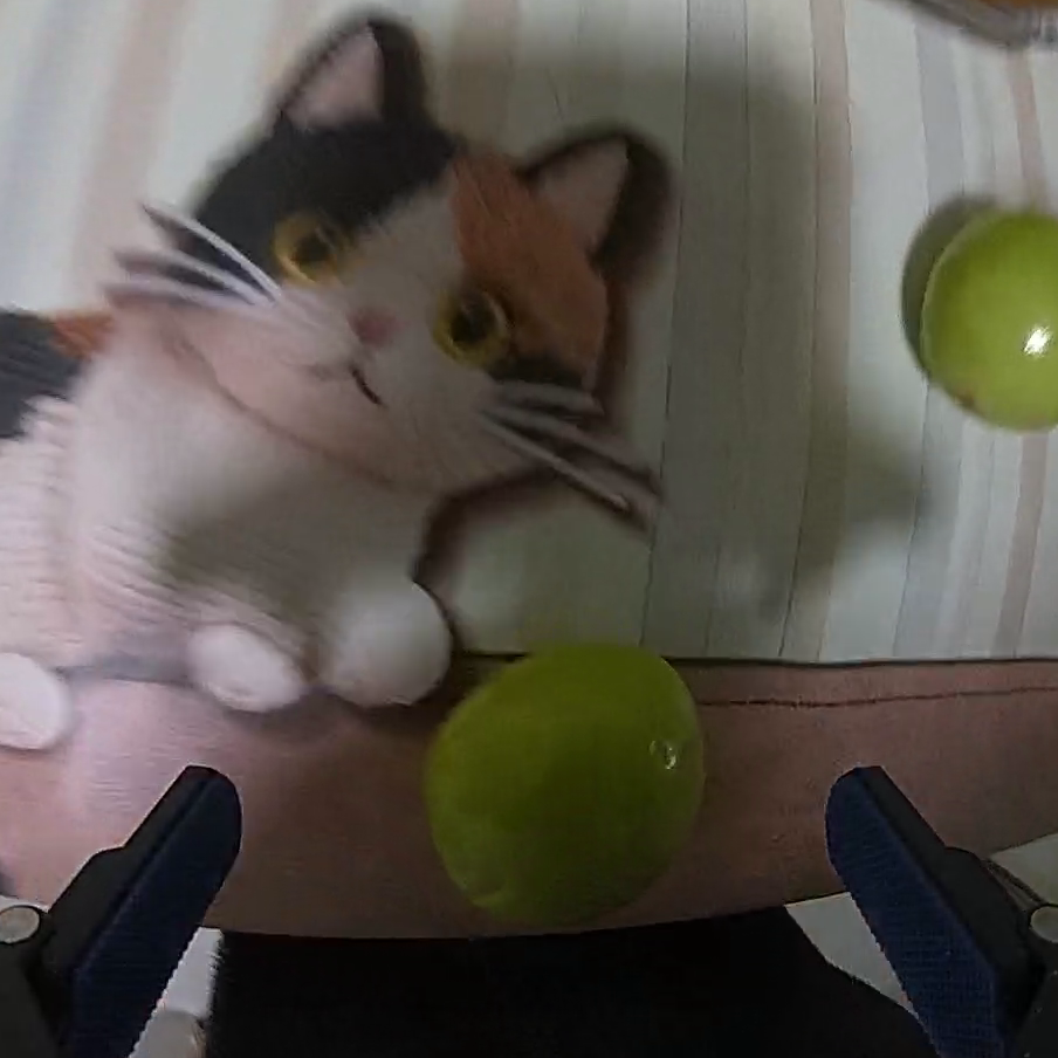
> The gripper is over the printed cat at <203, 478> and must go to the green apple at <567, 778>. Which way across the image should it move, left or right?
right
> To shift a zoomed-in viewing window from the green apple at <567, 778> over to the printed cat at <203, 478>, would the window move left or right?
left
